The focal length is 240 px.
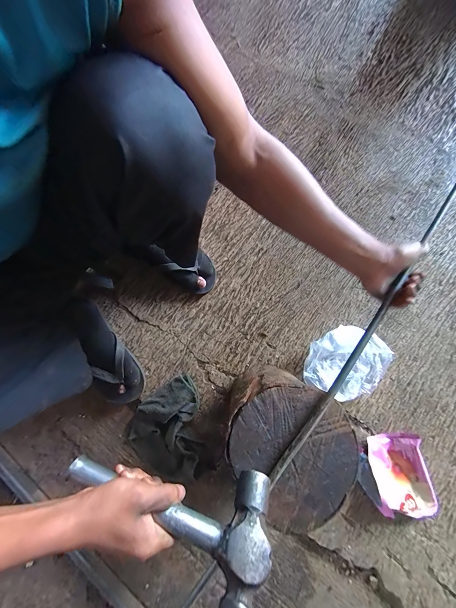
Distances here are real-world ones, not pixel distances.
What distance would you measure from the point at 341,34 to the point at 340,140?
409 millimetres

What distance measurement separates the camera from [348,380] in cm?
52.1

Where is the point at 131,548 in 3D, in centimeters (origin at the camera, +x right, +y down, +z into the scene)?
(-9.7, 24.6, 24.5)

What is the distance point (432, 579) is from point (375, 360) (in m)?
0.436

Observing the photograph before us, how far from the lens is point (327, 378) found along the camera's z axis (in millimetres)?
527

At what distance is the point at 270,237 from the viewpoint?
64.0cm

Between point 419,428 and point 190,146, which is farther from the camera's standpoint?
point 419,428

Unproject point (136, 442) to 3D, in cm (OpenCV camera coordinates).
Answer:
(-20.2, 30.7, 54.0)

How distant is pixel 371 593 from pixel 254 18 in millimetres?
1579

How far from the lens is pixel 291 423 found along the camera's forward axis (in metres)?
0.363

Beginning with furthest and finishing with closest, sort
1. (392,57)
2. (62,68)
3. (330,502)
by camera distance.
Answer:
(392,57), (330,502), (62,68)

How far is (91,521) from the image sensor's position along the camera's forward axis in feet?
0.780

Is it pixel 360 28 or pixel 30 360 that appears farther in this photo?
pixel 360 28

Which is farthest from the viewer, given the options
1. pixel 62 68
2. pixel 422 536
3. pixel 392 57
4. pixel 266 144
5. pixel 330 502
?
pixel 392 57

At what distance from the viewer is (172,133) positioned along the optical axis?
7.28 inches

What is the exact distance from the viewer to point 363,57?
77.0 centimetres

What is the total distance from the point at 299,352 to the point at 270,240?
0.971ft

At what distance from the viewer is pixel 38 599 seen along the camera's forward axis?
0.500m

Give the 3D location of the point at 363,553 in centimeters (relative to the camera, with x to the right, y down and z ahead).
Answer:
(27.6, 51.0, 49.7)

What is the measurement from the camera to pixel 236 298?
0.606 m

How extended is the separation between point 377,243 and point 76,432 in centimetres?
71.0

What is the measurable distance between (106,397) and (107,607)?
0.419 metres

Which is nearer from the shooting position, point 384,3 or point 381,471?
point 381,471
